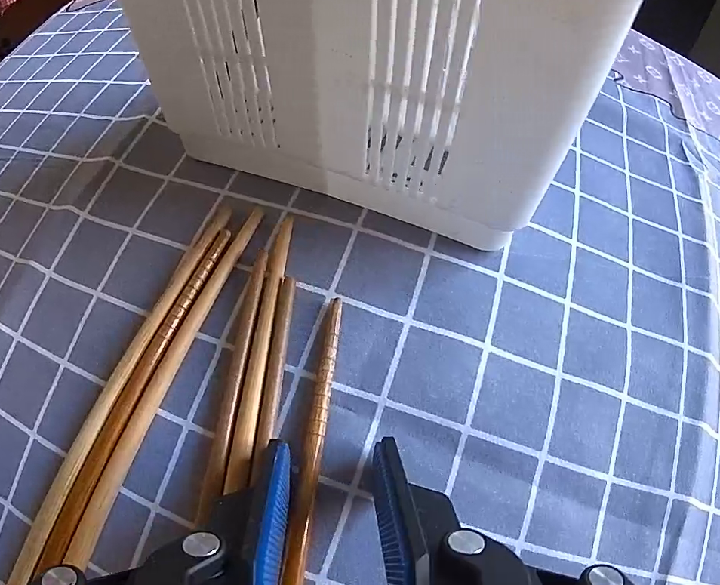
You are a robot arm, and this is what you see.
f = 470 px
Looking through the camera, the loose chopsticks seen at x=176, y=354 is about 13.5 cm away.
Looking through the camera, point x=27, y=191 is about 17.1 cm away.
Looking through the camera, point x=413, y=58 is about 10.0 cm away.
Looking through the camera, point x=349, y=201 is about 16.3 cm away.
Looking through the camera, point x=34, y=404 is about 12.7 cm away.
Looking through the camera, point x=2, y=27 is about 87.5 cm away.
